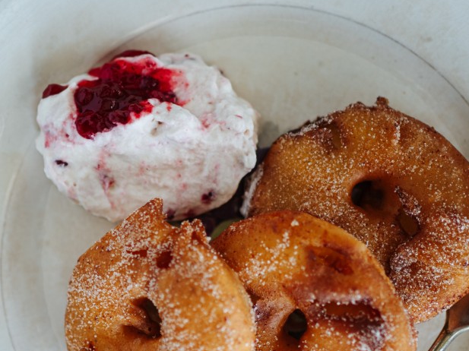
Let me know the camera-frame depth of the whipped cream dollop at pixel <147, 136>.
Approximately 242 mm
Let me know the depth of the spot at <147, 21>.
Approximately 273 mm
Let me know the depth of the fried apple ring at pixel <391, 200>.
Approximately 246 mm
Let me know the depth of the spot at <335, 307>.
Approximately 217 mm
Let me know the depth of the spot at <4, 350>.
Approximately 277 mm
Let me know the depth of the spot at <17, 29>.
Approximately 265 mm
